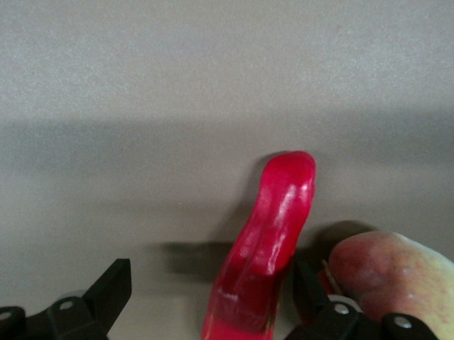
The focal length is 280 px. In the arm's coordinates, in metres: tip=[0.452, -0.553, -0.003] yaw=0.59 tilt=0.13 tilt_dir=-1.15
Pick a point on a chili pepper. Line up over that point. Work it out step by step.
Chili pepper: at (254, 269)
Where the gripper would land: (211, 276)
Error right in the picture: about 0.023 m
Error up in the picture: about 0.020 m
Picture right, in the arm's axes = (cos(yaw), sin(yaw)) = (cos(0.59), sin(0.59)) = (0.831, 0.556)
Picture up, in the arm's axes = (-sin(yaw), cos(yaw)) = (-0.556, 0.831)
Move = error right * picture right + error up * picture up = 0.023 * (0.831, 0.556) + 0.020 * (-0.556, 0.831) = (0.008, 0.029) m
New position = tip + move = (0.452, -0.553) + (0.008, 0.029) = (0.460, -0.524) m
Distance to move = sqrt(0.008^2 + 0.029^2) = 0.030 m
Lined up before the move (within 0.02 m)? 0.030 >= 0.02, so no
